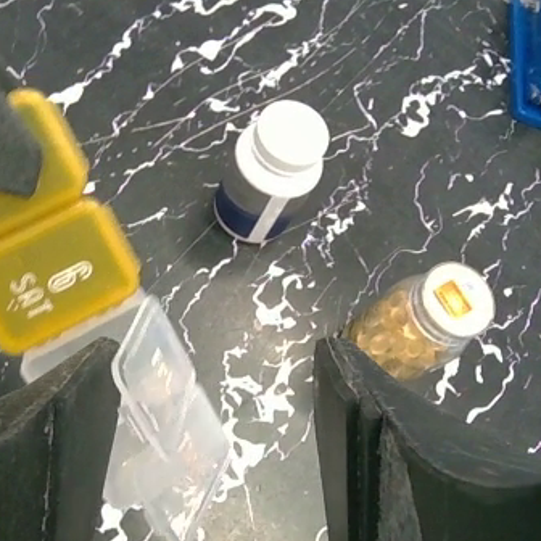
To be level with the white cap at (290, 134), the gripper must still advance 0.184 metres.
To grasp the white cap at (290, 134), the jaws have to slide right.
